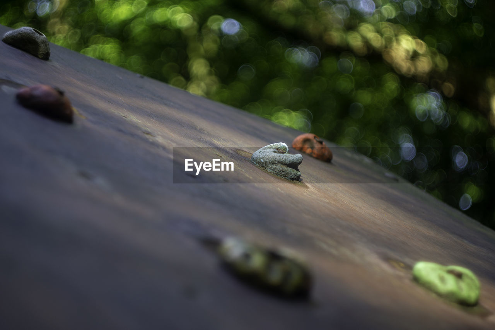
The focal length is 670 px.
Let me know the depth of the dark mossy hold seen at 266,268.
Approx. 935mm
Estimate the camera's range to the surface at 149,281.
Approx. 876mm
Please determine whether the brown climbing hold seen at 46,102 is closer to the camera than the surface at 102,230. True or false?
False
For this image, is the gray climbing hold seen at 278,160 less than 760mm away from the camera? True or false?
False
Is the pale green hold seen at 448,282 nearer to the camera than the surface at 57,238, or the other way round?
The surface at 57,238
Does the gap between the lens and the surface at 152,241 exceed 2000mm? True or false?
False
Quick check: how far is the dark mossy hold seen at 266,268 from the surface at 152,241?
Approx. 164mm
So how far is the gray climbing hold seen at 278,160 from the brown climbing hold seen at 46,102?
Approx. 615mm
